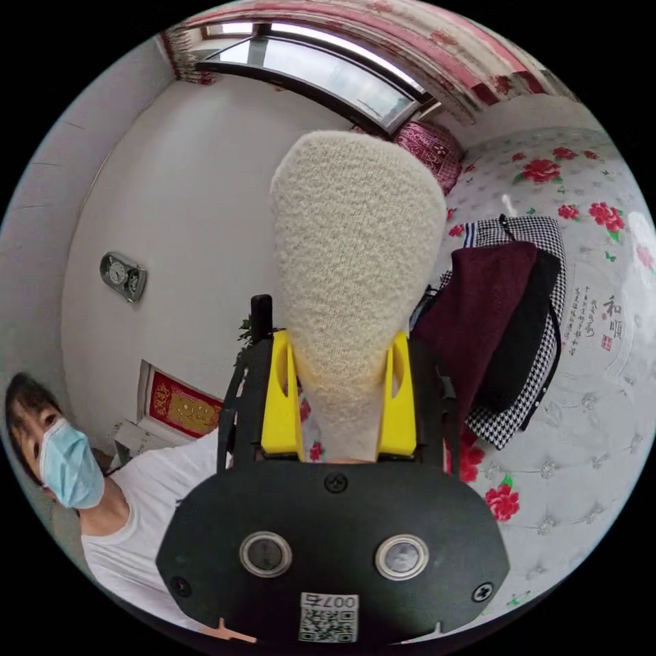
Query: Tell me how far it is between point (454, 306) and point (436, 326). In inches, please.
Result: 1.8 in
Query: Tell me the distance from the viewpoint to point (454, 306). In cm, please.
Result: 27.7 cm
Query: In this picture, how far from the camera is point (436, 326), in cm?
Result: 30.5 cm
